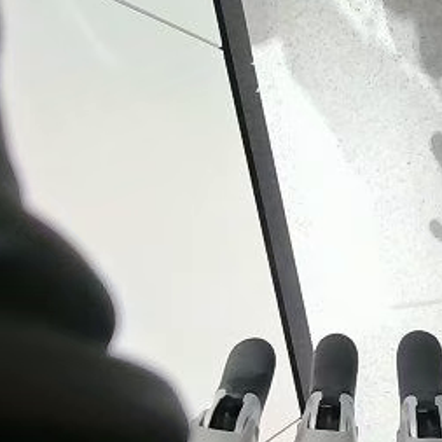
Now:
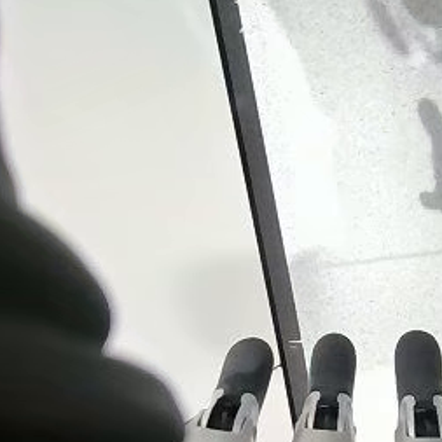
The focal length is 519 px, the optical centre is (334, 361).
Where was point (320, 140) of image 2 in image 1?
[336, 191]
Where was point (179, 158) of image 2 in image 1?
[195, 213]
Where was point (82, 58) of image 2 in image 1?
[101, 121]
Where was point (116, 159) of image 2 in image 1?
[132, 217]
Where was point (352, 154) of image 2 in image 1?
[368, 204]
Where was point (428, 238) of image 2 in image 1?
out of view
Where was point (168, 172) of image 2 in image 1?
[185, 227]
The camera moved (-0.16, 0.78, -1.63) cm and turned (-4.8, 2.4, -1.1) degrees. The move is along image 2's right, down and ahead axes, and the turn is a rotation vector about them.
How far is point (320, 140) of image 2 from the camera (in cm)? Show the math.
Same point in image 1: (336, 191)
Lens distortion: small
With the camera's turn undone = (336, 191) rotated by (4.8, -2.4, 1.1) degrees = (318, 141)
Parallax in x = 318 - 320 = -2 px, too small to triangulate
Depth by eye ≈ 57.8 cm
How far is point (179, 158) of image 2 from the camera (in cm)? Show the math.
Same point in image 1: (195, 213)
Lens distortion: small
With the camera's turn undone = (195, 213) rotated by (4.8, -2.4, 1.1) degrees = (170, 160)
Parallax in x = 170 - 179 = -9 px, too small to triangulate
Depth by eye ≈ 46.2 cm
